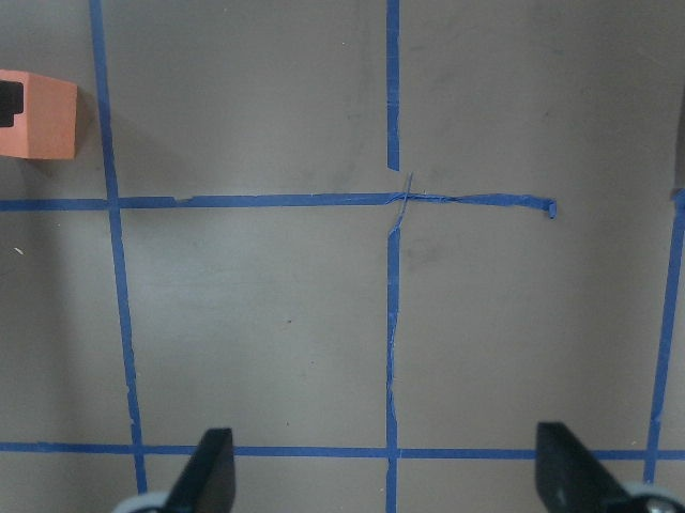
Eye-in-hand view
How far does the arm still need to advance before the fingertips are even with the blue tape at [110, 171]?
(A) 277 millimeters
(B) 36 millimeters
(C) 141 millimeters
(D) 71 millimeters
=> (A) 277 millimeters
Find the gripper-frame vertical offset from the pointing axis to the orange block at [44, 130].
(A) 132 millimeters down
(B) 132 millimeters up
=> (B) 132 millimeters up
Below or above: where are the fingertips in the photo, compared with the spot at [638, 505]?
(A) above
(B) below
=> (A) above
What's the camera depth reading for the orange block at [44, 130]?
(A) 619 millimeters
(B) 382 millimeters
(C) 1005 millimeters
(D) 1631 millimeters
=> (B) 382 millimeters
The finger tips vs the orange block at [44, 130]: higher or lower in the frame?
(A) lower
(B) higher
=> (A) lower
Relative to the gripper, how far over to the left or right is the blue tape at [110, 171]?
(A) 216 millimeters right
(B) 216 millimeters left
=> (B) 216 millimeters left
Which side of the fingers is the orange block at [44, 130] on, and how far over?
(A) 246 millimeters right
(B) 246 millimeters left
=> (B) 246 millimeters left
